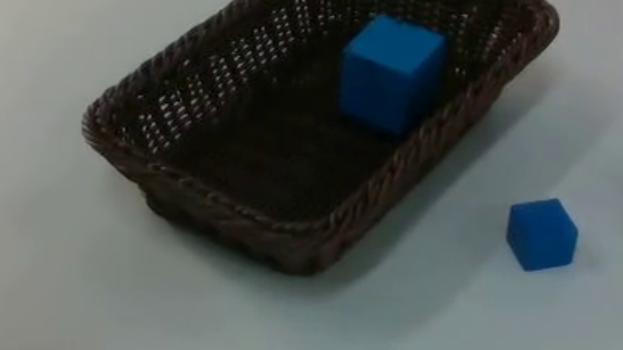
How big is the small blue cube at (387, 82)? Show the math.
Actual size: about 7.1 cm
Edge pixels: (373, 128), (405, 24)
Size in the image = sqrt((405 - 373)^2 + (128 - 24)^2) = 109 px
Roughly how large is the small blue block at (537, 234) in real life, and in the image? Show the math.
Actual size: about 4.0 cm
Edge pixels: (507, 239), (576, 230)
Size in the image = sqrt((576 - 507)^2 + (239 - 230)^2) = 70 px
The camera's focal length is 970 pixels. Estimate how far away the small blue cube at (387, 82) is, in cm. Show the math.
Distance from the camera = focal length * actual size / size in the image = 970 * 7.1 / 109 = 63.2 cm
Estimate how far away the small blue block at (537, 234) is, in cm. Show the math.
Distance from the camera = focal length * actual size / size in the image = 970 * 4.0 / 70 = 55.4 cm
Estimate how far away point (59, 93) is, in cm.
73.8
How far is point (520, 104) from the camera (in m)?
0.697
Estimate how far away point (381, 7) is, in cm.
73.2
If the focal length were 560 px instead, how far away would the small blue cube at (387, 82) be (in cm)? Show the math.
Distance from the camera = focal length * actual size / size in the image = 560 * 7.1 / 109 = 36.5 cm
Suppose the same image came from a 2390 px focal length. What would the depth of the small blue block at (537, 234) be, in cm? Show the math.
Distance from the camera = focal length * actual size / size in the image = 2390 * 4.0 / 70 = 136.6 cm
